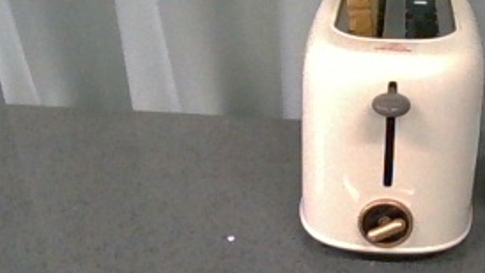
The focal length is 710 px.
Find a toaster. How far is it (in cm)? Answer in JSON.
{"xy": [393, 98], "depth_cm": 45.0}
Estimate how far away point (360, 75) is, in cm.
46.2
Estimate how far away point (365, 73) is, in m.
0.461
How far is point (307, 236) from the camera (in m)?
0.579
